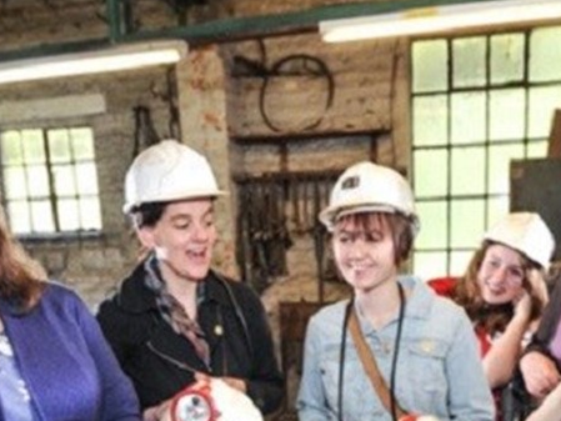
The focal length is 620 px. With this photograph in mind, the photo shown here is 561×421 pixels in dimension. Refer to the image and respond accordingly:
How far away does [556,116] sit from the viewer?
6114mm

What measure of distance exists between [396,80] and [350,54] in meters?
0.60

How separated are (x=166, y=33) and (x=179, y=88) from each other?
2.74m

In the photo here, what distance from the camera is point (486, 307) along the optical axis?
3096mm

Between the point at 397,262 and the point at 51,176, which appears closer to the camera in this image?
the point at 397,262

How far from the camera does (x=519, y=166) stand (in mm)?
5620

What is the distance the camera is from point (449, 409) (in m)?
2.18

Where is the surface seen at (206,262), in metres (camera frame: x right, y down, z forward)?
(-0.29, 0.21, 2.49)

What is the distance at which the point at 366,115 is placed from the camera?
695cm

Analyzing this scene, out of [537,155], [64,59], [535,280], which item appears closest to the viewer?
[535,280]

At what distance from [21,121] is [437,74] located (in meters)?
5.30

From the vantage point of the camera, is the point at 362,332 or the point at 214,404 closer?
the point at 214,404

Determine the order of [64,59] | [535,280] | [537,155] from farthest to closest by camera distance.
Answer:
[537,155]
[64,59]
[535,280]

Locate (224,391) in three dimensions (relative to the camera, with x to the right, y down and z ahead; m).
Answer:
(-0.15, 0.50, 1.74)

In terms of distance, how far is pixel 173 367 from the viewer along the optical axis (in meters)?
2.34

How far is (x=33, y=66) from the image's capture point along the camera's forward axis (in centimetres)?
475

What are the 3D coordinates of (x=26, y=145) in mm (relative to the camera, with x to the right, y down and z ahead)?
(-3323, -856, 8461)

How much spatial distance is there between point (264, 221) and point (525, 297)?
436 centimetres

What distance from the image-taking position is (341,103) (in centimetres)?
704

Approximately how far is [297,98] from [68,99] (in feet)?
9.66

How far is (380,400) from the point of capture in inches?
85.7

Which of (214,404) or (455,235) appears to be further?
(455,235)

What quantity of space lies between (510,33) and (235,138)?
324 cm
